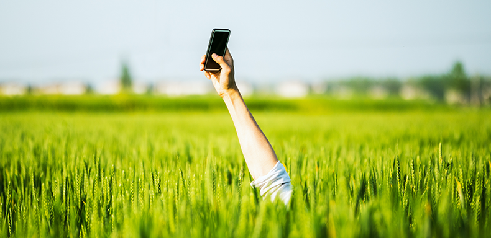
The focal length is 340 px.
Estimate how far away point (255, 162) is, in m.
0.913
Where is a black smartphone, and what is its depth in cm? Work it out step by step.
Pixel: (216, 48)
Edge pixels: (209, 70), (222, 29)
Apparent size = √((222 - 209)² + (70 - 29)²) = 43 px
Physical size ≈ 12.4 cm
Distance = focal length · physical size / apparent size = 340 · 12.4 / 43 = 98.0 cm
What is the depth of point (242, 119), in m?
0.937
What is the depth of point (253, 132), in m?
0.919
